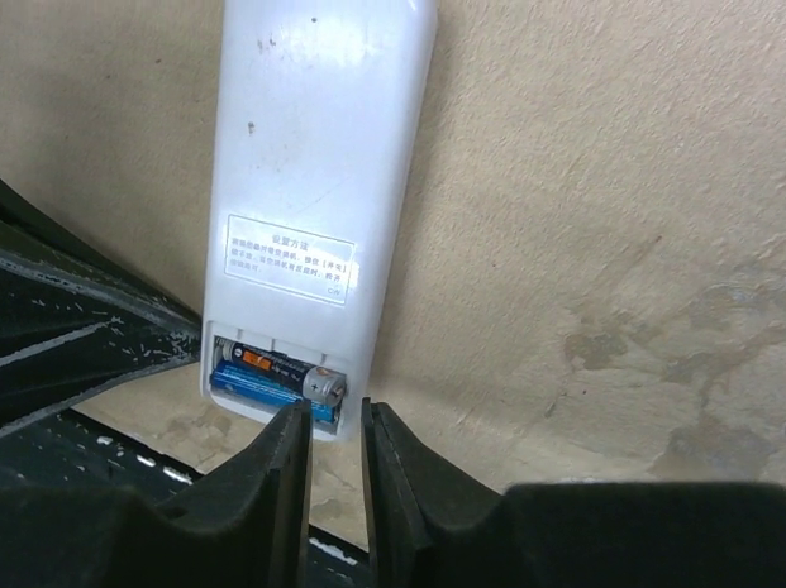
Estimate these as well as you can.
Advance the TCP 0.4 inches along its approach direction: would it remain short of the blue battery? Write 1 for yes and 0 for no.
1
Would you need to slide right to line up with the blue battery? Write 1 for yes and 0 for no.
0
